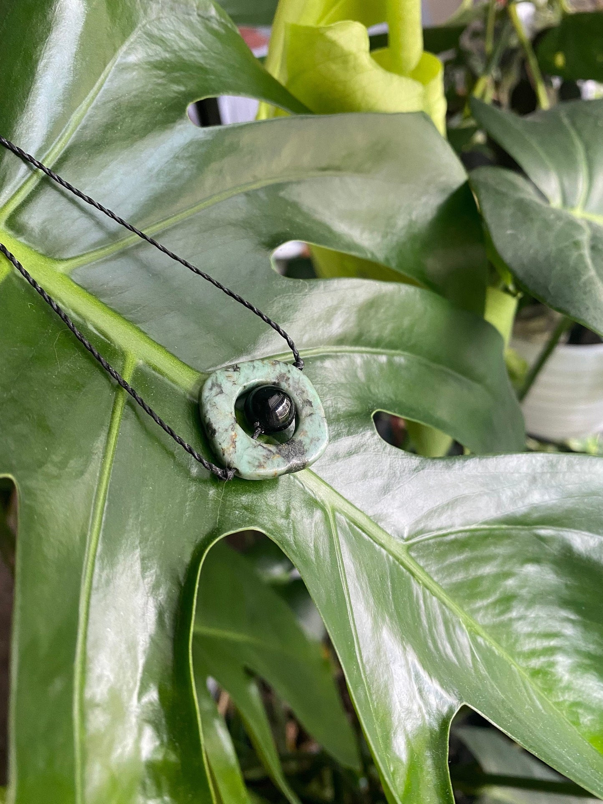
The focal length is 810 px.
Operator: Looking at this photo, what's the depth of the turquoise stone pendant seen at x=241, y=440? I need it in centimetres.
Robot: 18.5cm.
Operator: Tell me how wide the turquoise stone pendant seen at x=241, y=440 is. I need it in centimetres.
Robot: 3.1cm, roughly.
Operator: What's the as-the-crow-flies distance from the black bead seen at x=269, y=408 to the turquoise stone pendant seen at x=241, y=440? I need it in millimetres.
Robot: Somewhere around 10mm.
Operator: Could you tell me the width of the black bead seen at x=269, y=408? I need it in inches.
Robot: Around 0.5in across.
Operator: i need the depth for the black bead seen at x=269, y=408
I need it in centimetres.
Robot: The camera is 18.7cm from the black bead seen at x=269, y=408.
